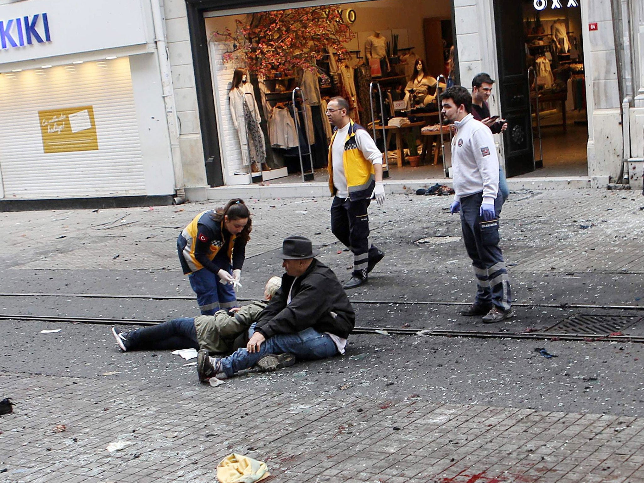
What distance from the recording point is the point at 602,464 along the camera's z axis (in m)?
4.31

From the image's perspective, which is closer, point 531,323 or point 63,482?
point 63,482

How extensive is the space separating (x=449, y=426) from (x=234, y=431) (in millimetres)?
1322

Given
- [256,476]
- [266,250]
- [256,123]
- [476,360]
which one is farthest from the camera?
[256,123]

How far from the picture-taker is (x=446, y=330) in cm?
712

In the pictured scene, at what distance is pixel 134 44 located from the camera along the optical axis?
16.7m

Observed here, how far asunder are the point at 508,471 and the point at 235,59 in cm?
1389

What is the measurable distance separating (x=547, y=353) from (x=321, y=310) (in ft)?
5.44

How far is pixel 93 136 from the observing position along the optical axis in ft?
59.7

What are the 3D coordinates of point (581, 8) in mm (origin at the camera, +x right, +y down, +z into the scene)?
(3905, -3494, 13164)

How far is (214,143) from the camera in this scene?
56.0ft

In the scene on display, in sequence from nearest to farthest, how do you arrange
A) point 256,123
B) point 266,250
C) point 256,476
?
point 256,476 < point 266,250 < point 256,123

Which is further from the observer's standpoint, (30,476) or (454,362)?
(454,362)

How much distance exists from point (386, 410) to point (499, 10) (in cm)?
1023

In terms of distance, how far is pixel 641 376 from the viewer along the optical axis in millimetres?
5586

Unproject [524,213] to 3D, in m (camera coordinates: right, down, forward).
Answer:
(2.78, -0.39, 12.02)

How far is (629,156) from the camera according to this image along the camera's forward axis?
1288 centimetres

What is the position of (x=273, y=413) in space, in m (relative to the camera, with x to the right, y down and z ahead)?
(-0.31, 1.11, 5.64)

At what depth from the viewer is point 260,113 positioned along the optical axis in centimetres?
1742

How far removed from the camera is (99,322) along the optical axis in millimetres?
8703

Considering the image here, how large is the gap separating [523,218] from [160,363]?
20.2 ft

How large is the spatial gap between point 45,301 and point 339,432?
5.73 metres

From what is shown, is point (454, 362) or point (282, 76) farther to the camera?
point (282, 76)
